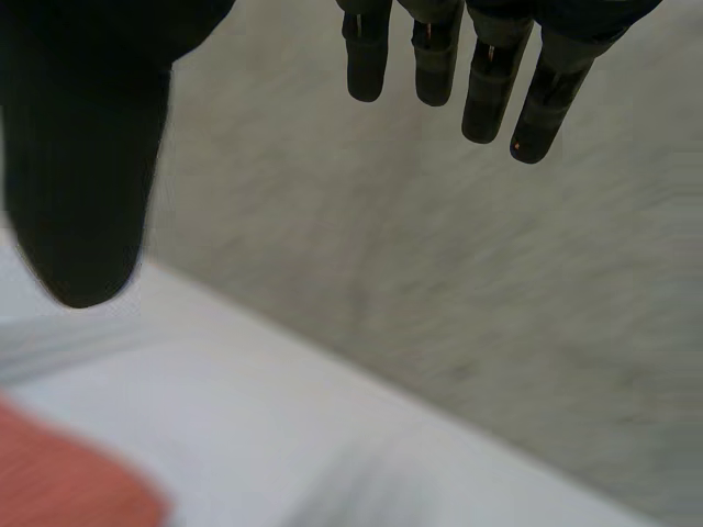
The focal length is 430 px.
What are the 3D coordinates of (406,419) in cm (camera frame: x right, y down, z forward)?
(7.2, 19.3, 52.2)

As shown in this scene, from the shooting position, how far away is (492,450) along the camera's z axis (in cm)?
51.8

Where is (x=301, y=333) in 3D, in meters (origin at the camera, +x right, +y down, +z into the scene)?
(-0.075, 0.119, 0.702)

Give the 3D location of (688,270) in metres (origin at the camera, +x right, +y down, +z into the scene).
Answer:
(0.394, 0.012, 0.496)

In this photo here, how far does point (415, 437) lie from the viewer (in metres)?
0.496

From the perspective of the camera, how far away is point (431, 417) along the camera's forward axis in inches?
21.38

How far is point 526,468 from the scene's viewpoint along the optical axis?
19.94 inches

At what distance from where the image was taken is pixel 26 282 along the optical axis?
51.6 centimetres

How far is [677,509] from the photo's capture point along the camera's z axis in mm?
519

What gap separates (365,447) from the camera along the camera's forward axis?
1.485 feet

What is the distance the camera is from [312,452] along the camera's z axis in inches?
16.66

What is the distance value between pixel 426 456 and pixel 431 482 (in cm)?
3.8

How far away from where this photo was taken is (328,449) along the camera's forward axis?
0.435 meters
